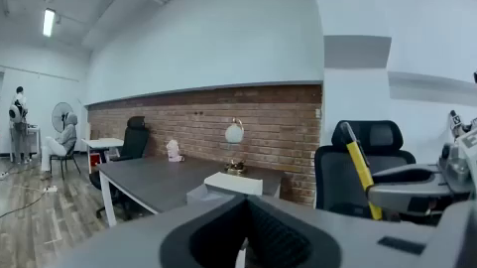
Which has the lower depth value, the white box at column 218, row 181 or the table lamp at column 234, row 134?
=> The white box.
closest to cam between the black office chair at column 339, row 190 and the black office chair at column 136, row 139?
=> The black office chair at column 339, row 190.
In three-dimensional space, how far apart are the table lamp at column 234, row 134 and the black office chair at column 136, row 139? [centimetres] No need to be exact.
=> 136 cm.
